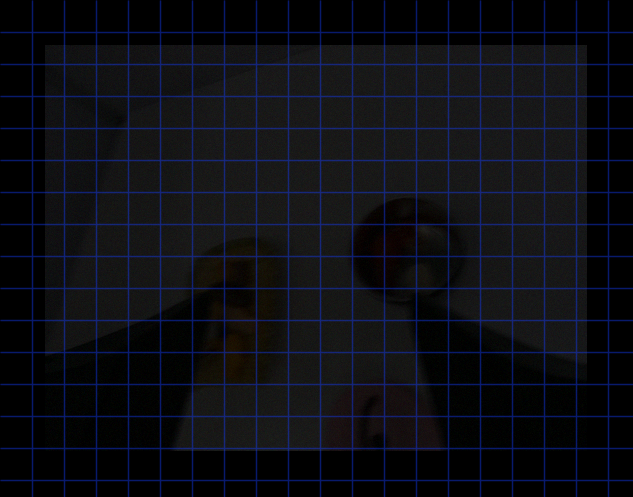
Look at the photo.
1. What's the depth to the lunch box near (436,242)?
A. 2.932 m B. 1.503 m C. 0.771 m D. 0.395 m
D.
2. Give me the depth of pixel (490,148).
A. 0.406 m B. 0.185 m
A.
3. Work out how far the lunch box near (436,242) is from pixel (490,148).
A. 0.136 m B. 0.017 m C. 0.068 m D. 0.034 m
A.
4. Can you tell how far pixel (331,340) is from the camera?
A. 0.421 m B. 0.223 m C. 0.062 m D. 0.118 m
A.
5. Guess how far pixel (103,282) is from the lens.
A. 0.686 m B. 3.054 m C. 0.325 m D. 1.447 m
A.
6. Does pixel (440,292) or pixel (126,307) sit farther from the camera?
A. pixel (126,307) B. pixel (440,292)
A.
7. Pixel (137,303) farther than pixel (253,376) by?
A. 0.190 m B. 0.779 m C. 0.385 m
A.
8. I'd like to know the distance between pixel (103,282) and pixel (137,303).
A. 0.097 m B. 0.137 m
B.
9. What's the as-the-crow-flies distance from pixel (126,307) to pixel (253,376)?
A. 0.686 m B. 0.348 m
B.
